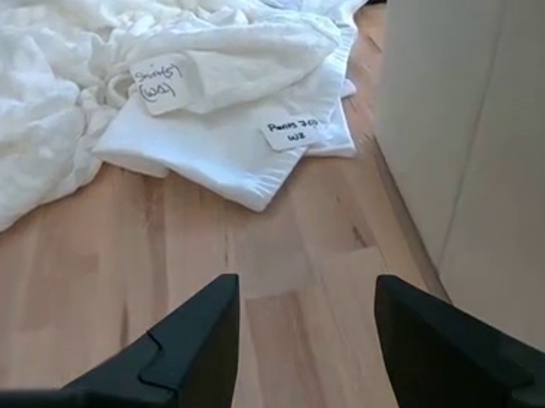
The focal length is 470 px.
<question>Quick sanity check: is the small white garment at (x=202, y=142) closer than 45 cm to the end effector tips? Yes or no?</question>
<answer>Yes.</answer>
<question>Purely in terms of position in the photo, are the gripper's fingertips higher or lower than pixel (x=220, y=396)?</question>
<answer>Higher.</answer>
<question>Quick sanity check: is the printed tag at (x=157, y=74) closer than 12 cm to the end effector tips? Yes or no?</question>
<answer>No.</answer>
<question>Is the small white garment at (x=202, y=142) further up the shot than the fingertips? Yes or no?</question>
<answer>Yes.</answer>
